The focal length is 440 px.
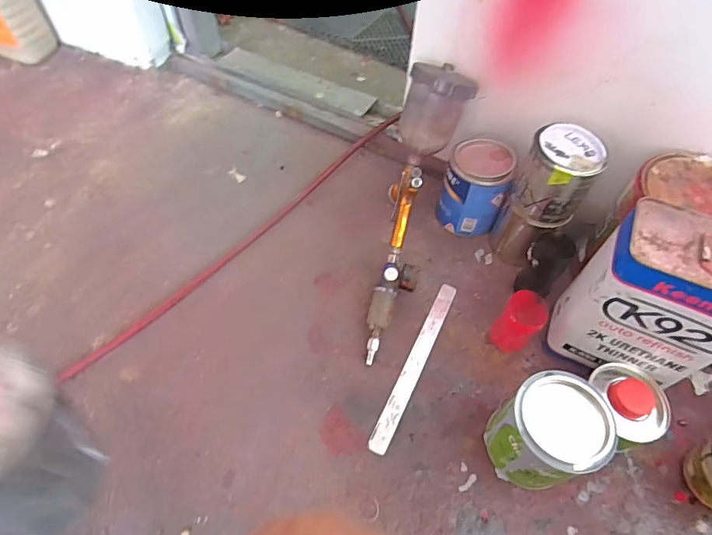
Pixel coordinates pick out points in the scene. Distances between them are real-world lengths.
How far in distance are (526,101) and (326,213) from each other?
1.255 ft

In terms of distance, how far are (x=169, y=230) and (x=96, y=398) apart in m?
0.29

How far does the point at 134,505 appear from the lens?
53.7 cm

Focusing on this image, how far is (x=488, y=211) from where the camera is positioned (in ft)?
2.46

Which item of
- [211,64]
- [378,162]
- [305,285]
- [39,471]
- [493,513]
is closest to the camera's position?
[39,471]

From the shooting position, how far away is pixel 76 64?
1.06 m

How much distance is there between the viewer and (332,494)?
0.56 metres

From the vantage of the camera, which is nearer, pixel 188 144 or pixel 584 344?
pixel 584 344

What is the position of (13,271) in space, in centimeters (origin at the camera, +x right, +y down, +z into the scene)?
(-55.5, 0.7, 71.8)

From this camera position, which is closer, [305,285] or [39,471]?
[39,471]

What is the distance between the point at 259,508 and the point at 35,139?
2.799 feet

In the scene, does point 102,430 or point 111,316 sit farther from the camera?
point 111,316

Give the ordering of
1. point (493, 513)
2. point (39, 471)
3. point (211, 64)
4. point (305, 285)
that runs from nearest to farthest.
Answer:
point (39, 471), point (493, 513), point (305, 285), point (211, 64)

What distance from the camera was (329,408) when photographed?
2.016ft

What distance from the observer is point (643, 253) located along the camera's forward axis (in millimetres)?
472

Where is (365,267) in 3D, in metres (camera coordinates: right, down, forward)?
(0.017, 0.001, 0.755)

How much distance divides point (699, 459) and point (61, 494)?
2.204 ft

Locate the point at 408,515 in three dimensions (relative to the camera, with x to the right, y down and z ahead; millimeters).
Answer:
(64, 305, 544)

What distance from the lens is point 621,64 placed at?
61.2 centimetres

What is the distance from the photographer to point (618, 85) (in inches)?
24.76

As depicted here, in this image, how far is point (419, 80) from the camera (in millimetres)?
674

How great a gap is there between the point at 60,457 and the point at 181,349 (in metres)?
0.46

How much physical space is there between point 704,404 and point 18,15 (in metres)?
1.50
